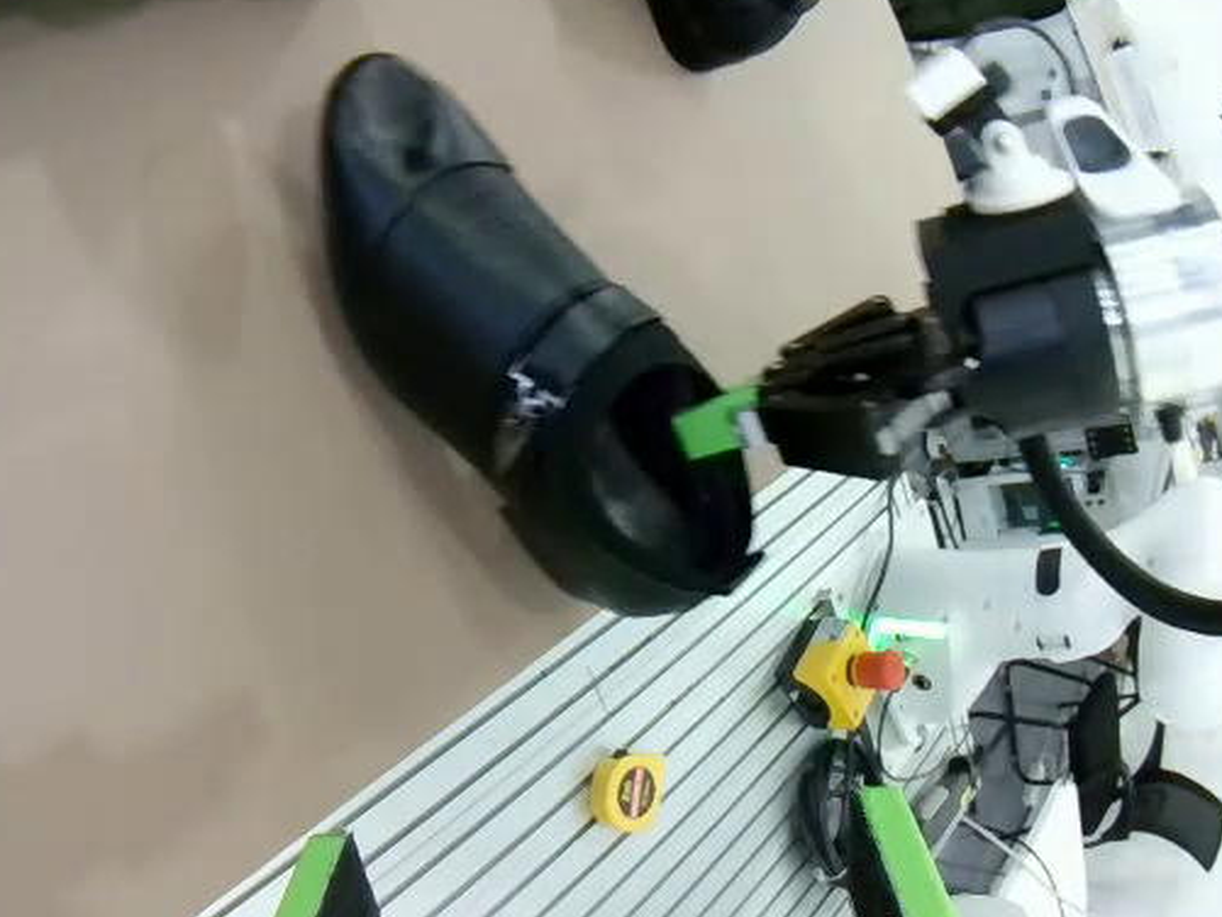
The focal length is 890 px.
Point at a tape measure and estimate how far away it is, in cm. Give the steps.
Pixel: (625, 788)
Endpoints: (626, 752), (626, 832)
Span in the image = 832 - 752 = 80 px
Physical span ≈ 6.1 cm
Distance from the camera = focal length * physical span / span in the image = 890 * 6.1 / 80 = 67.9 cm
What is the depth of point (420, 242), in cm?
32.5
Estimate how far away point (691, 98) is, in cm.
53.7
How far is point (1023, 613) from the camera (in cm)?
78.4
